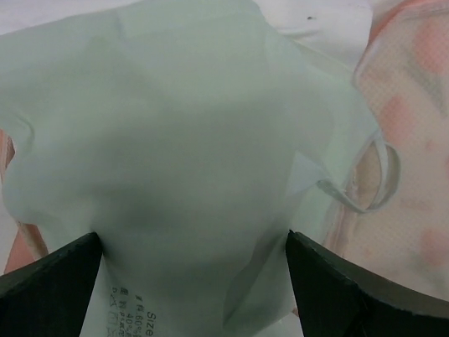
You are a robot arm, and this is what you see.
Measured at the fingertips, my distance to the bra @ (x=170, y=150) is 44 millimeters.
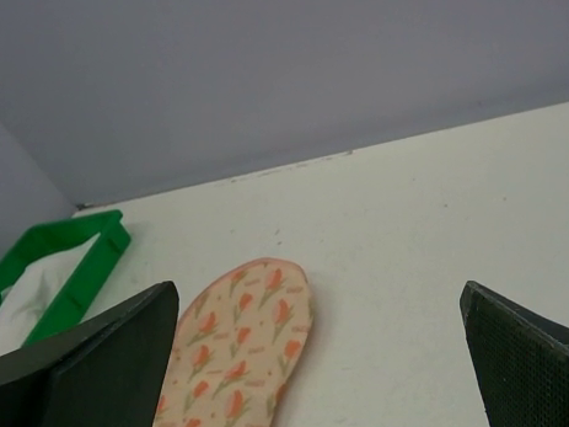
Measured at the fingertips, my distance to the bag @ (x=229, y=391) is 415 millimeters.
